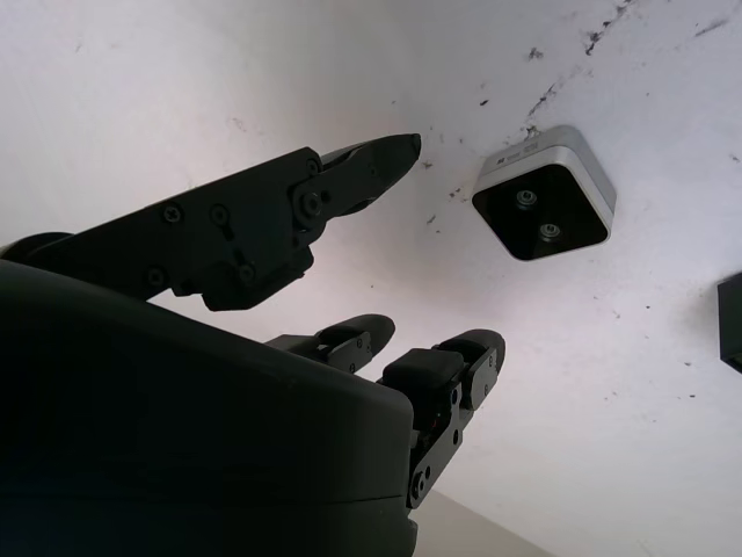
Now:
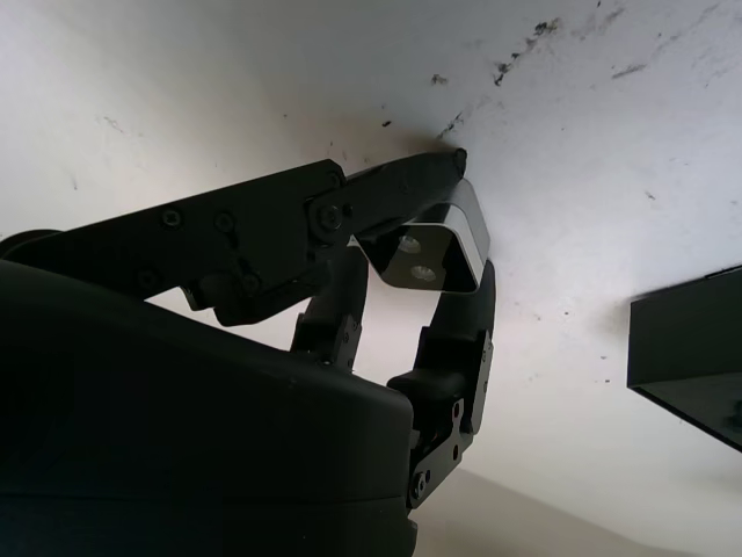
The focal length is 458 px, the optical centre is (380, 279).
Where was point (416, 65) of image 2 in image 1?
[516, 42]
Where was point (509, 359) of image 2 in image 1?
[584, 371]
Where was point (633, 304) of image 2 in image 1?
[721, 286]
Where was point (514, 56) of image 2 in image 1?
[605, 24]
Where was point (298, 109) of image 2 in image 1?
[406, 95]
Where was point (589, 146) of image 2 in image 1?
[673, 109]
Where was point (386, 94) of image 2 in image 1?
[487, 73]
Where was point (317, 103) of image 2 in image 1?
[423, 88]
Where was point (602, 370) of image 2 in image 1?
[686, 382]
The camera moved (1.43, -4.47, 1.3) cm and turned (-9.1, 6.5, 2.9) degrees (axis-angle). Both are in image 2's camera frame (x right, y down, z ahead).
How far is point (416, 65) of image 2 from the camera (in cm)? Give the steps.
In image 1: (516, 42)
Lens distortion: small
With the camera's turn undone = (516, 42) rotated by (9.1, -6.5, -2.9) degrees = (457, -57)
Shift in y = -57 − 65 = -122 px
Pixels from centre = -57 − 279 = -336 px
Depth = (focal length × move down − pixels from centre × move ahead) ÷ shift = (458 × (-4.47) − (-336) × 1.3) ÷ (-122) = (-2047.26 − (-436.8)) ÷ (-122) = -1610.46 ÷ (-122) = 13.2 cm
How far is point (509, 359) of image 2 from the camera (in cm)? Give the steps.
In image 1: (584, 371)
Lens distortion: small
With the camera's turn undone = (584, 371) rotated by (9.1, -6.5, -2.9) degrees = (524, 286)
Shift in y = 286 − 359 = -73 px
Pixels from centre = 286 − 279 = 7 px
Depth = (focal length × move down − pixels from centre × move ahead) ÷ shift = (458 × (-4.47) − 7 × 1.3) ÷ (-73) = (-2047.26 − 9.1) ÷ (-73) = -2056.36 ÷ (-73) = 28.2 cm
